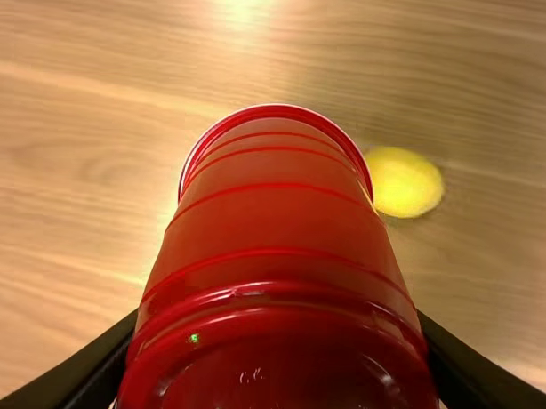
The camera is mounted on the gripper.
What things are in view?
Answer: A shiny red ribbed object that looks like stacked cups, a small rounded yellow object, and dark gripper parts are in view.
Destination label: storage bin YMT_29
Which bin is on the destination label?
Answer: The destination label says storage bin YMT_29.
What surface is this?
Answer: A wood-grain surface
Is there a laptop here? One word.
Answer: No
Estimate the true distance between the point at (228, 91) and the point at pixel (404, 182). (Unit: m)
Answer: 0.156 meters
